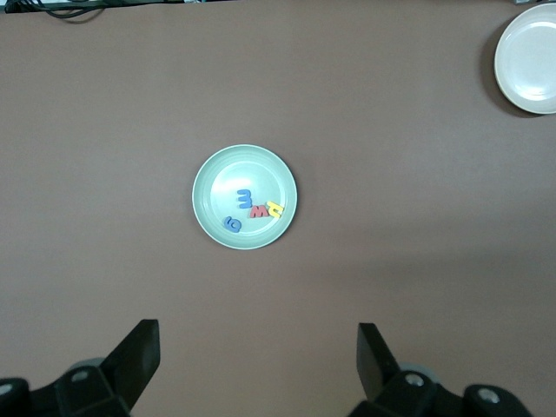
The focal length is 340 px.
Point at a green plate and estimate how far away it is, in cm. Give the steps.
Position in the image: (209, 174)
Edge pixels: (192, 197), (298, 197)
Size in pixels = 298 - 192 = 106 px
Physical size ~ 20.2 cm
Depth = focal length * physical size / size in pixels = 340 * 20.2 / 106 = 64.8 cm
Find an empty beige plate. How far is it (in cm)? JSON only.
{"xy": [530, 56], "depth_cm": 64.2}
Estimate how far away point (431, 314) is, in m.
0.674
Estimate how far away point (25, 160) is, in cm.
66.6
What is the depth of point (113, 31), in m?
0.654
